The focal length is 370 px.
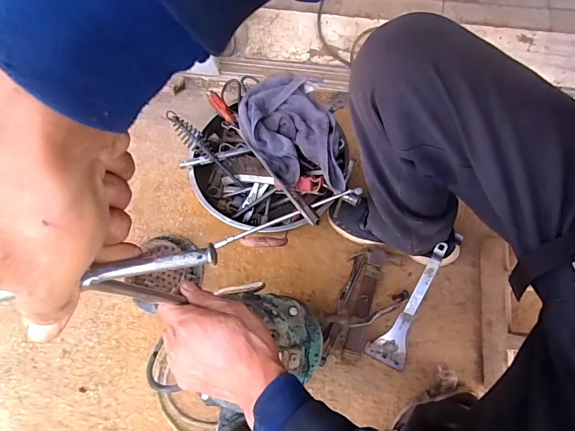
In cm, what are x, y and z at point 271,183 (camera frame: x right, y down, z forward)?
(-3.4, -6.6, 75.9)

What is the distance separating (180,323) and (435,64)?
1.085ft

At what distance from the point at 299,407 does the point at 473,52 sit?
36.4 cm

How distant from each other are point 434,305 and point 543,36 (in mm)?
941

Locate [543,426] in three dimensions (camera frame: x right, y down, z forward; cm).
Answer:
(24.0, 19.8, 33.4)

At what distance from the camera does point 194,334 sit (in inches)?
13.14

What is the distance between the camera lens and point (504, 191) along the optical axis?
40.0 cm

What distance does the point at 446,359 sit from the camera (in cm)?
76.9

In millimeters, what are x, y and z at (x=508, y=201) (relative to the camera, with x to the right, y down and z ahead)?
(250, -16, 404)

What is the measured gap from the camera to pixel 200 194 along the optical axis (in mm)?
755

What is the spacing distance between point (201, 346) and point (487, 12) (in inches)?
57.37

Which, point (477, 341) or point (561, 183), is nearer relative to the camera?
point (561, 183)

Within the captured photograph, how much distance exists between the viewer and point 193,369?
34.3cm

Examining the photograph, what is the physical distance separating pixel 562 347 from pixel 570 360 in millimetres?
13

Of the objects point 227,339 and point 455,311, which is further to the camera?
point 455,311

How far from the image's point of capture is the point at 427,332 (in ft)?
2.559

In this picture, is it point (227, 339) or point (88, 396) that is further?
point (88, 396)

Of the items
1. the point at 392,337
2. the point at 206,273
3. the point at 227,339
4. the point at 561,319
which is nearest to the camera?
the point at 227,339

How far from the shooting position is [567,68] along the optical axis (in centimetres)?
105.9

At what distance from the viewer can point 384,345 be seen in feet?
2.520

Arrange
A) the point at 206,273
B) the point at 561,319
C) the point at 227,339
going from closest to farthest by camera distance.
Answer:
the point at 227,339
the point at 561,319
the point at 206,273

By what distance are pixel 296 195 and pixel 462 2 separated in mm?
1120

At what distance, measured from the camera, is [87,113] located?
0.123 metres
